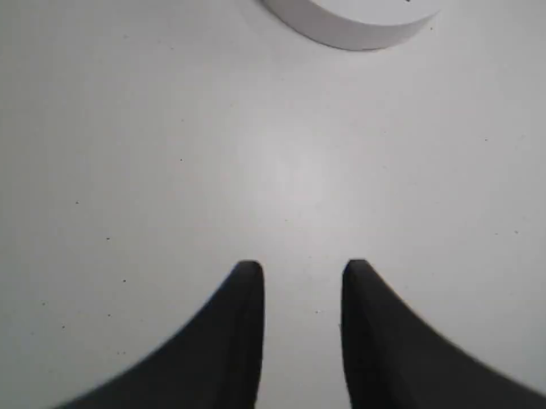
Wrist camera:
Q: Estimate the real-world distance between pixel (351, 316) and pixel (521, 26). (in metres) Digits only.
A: 0.325
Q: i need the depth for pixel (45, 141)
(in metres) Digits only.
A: 0.261
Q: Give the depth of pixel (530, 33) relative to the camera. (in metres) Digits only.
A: 0.348
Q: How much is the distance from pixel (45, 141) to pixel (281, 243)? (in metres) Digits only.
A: 0.130
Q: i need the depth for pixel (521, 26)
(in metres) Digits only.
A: 0.347
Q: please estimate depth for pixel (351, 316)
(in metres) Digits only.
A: 0.104
